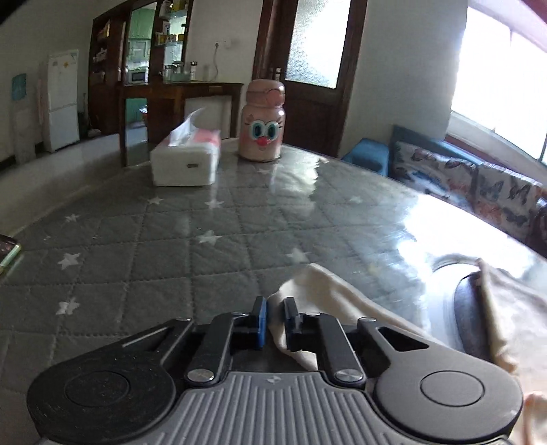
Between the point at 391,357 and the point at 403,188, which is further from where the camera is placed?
the point at 403,188

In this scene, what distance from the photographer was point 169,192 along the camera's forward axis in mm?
317

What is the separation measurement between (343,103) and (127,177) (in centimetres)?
184.1

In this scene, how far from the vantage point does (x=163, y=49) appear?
2.096m

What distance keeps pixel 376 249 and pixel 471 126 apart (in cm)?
253.7

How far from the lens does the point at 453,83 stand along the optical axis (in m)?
1.264

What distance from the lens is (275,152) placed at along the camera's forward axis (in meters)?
0.457

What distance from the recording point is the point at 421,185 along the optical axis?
4.353 ft

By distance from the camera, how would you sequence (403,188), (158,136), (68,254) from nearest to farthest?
(68,254)
(403,188)
(158,136)

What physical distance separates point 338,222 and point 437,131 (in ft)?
5.967

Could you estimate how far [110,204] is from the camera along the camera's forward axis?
276mm

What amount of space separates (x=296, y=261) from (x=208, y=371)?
7.14 inches

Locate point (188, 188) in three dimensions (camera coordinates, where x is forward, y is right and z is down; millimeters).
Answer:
(333, -120, -73)

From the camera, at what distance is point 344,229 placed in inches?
11.87

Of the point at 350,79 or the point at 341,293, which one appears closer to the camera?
the point at 341,293

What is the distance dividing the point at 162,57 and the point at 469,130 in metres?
3.376

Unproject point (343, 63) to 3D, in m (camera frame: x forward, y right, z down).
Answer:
(1.634, 0.552, -1.436)

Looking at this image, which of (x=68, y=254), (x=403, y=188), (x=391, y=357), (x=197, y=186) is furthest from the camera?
(x=403, y=188)

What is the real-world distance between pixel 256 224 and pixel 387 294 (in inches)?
6.18

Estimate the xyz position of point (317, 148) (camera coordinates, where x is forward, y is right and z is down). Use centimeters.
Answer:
(208.6, 36.4, -80.3)

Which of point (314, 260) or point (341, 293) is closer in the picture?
point (341, 293)

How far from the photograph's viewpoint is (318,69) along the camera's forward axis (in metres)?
1.894

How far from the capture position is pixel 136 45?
2.706m
